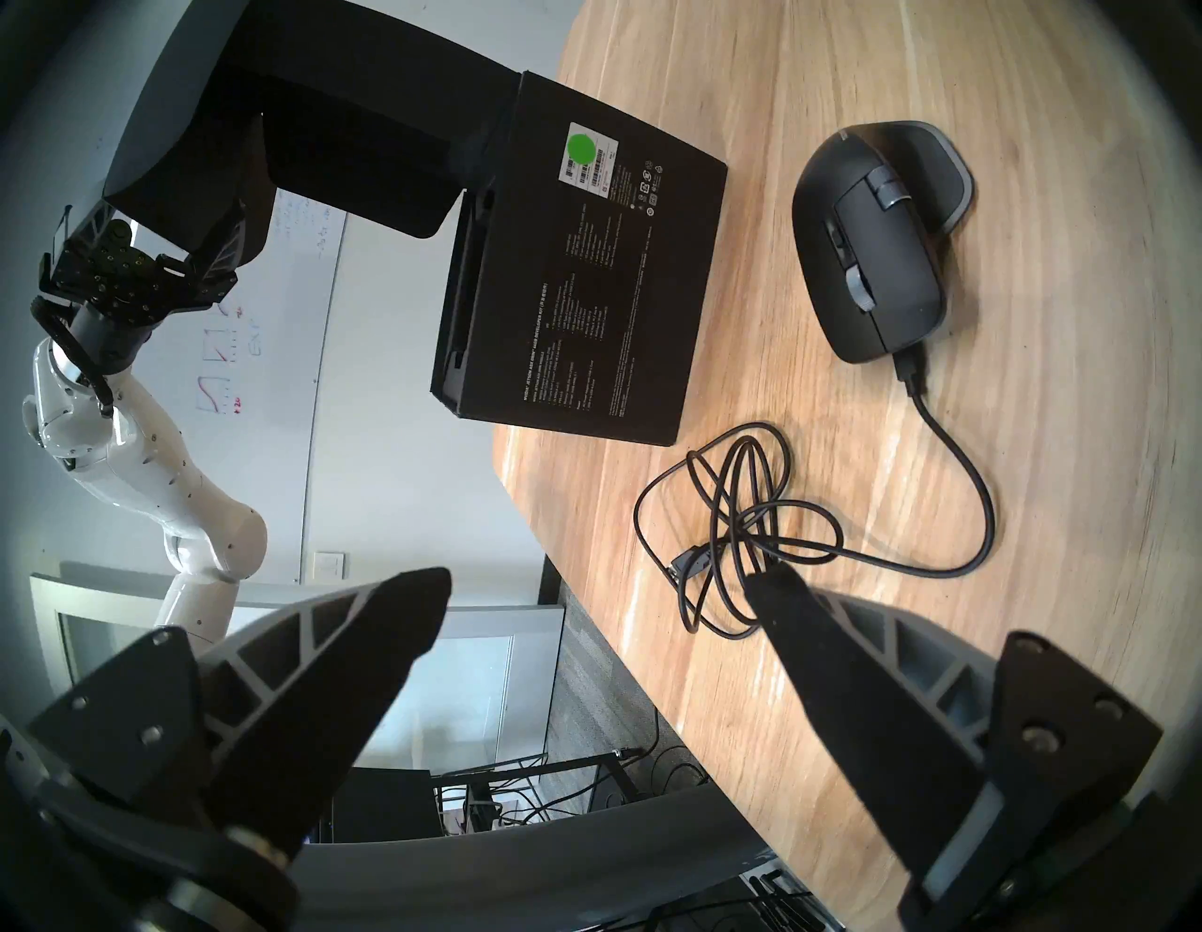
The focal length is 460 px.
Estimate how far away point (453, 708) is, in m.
2.187
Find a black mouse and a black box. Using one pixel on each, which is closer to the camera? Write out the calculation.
Black mouse: at (861, 231), depth ≈ 16.6 cm
Black box: at (582, 257), depth ≈ 27.5 cm
Compare the depths: 16.6 < 27.5
Answer: black mouse
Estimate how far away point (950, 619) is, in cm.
15.4
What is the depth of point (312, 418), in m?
1.818
